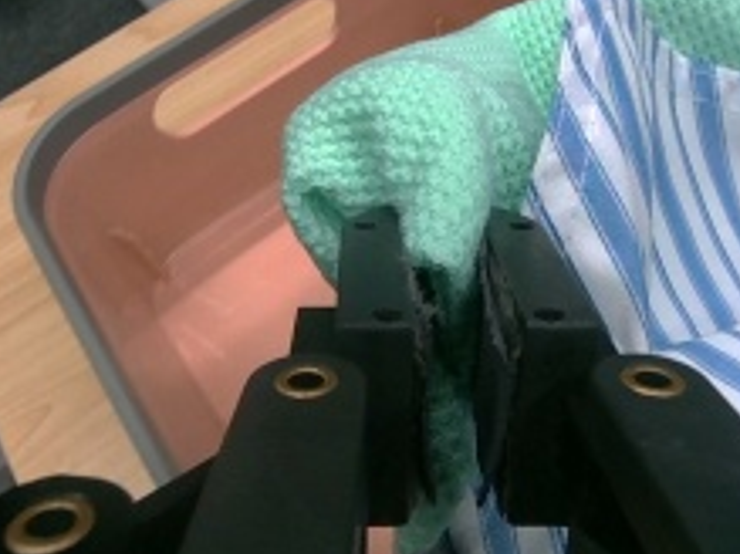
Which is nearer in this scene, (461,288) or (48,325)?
(461,288)

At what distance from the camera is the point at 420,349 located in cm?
8.6

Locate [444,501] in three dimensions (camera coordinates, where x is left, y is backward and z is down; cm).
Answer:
(-1.0, -9.6, 2.9)

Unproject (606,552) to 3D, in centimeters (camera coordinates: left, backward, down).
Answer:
(-2.3, -7.1, 2.7)

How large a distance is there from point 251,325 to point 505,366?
0.746 ft

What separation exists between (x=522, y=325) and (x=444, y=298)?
2.1 cm

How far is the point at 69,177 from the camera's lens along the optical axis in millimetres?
261

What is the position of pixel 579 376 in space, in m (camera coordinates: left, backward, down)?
(-0.022, -0.077, 0.011)

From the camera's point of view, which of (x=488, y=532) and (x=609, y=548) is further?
(x=488, y=532)

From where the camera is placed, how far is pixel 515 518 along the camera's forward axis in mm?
82

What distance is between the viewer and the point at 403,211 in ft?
0.330

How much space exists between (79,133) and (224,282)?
0.084m

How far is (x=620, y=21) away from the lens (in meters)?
0.111

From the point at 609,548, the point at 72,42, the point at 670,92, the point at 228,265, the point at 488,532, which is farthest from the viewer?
the point at 72,42

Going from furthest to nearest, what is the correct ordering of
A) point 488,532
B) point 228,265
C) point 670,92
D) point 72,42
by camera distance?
point 72,42 → point 228,265 → point 670,92 → point 488,532

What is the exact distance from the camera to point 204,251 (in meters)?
0.319

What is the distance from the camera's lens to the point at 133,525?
2.39 inches

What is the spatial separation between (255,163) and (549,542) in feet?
0.817

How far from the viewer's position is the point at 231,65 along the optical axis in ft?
1.032

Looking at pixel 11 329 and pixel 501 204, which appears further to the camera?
pixel 11 329

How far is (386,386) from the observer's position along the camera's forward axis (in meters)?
0.079

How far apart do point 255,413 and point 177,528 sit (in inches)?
0.50

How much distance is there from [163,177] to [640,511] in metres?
0.261
